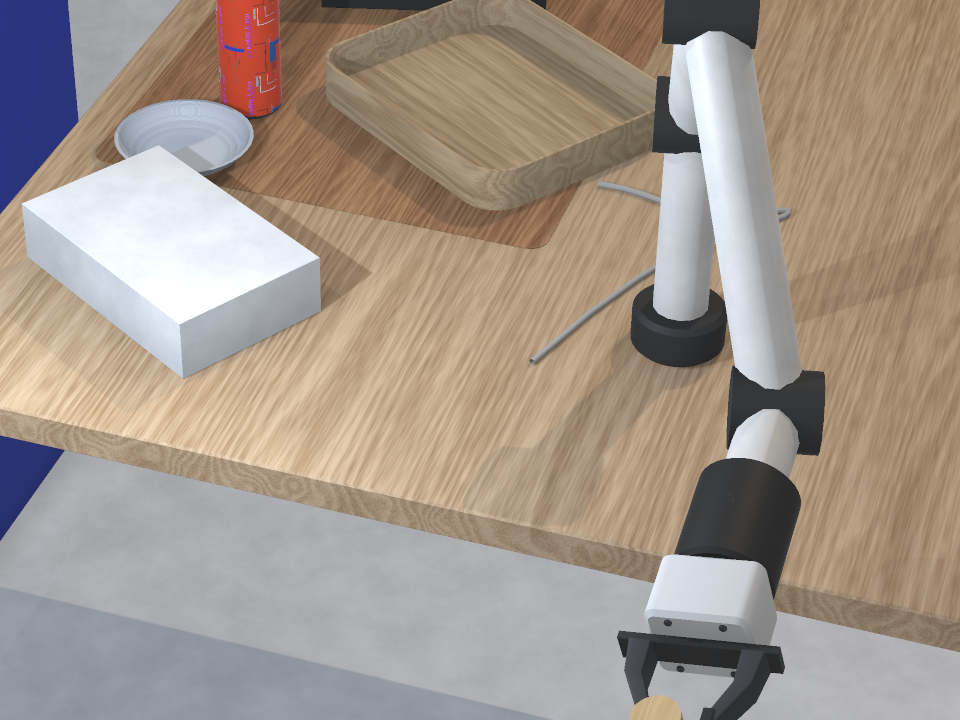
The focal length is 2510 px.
| nearest to cam (the surface at x=416, y=58|the box at x=172, y=259) | box at x=172, y=259 |
| the tray at x=494, y=99 z-depth (feet) | 7.1 |
| which nearer the surface at x=396, y=109 or the surface at x=870, y=563 | surface at x=870, y=563 |
| depth at the surface at x=788, y=58 (feet) | 7.4 |
| viewer distance to the bowl at x=188, y=133 (feet) | 6.9 |
